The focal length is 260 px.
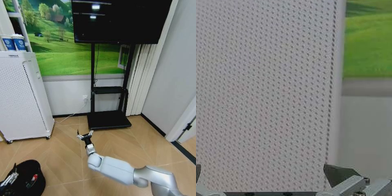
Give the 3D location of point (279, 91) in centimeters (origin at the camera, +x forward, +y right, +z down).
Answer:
(81.8, -4.7, -2.0)

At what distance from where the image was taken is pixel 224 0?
875 millimetres

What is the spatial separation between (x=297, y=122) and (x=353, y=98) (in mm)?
522

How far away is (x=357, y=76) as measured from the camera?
1256mm

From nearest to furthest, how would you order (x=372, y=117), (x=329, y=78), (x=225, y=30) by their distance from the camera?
1. (x=329, y=78)
2. (x=225, y=30)
3. (x=372, y=117)

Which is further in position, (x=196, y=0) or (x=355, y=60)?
(x=355, y=60)

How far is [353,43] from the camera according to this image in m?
1.27

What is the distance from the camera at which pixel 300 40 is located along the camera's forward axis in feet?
2.69

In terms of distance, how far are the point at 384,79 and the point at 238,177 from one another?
0.78 meters

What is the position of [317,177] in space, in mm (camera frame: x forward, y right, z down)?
(780, 66, 232)

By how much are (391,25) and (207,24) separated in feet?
2.65

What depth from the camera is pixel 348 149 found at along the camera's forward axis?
48.75 inches

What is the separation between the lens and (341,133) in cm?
124.5

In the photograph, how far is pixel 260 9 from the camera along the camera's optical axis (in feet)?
2.79

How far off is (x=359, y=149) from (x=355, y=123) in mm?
120

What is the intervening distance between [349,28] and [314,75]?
556 mm

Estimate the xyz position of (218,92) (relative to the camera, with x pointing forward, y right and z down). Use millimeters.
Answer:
(853, -253, -18)

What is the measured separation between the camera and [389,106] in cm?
122.3

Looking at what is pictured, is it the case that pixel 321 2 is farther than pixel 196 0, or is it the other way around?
pixel 196 0

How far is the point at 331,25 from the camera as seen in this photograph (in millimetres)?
808

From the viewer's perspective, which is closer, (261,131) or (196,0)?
(261,131)

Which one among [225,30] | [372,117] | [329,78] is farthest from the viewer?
[372,117]

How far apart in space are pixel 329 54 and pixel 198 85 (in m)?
0.44
